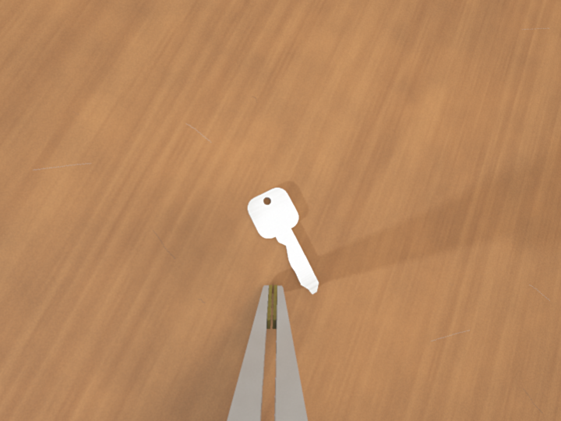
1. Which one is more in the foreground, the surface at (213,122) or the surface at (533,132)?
The surface at (213,122)
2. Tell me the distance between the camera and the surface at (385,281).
About 11 centimetres
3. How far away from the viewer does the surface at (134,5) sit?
About 11 centimetres
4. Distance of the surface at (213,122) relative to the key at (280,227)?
About 6 centimetres
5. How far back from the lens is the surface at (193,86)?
About 11 centimetres
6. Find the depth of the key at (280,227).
About 10 centimetres
